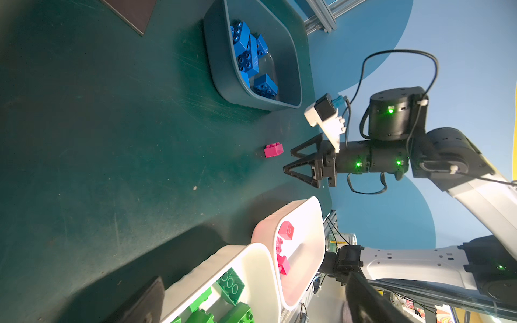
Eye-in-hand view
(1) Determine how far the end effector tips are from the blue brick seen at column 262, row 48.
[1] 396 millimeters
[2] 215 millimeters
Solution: 1
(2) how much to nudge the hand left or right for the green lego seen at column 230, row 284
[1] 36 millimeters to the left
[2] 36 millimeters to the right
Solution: 1
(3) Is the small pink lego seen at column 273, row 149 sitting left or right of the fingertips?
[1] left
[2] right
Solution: 2
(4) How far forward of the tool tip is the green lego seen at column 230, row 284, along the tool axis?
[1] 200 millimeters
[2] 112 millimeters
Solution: 2
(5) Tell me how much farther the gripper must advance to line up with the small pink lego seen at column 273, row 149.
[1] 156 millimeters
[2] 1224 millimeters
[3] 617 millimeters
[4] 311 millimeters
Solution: 4
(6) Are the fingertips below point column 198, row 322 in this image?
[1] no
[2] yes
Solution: 1
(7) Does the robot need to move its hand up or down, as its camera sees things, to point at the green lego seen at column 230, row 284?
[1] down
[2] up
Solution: 1
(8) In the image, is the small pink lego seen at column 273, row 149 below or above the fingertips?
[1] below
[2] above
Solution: 2
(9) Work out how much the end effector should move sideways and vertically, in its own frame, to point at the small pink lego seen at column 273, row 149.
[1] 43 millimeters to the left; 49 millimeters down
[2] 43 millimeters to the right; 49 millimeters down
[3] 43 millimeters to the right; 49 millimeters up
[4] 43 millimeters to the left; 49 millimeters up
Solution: 2
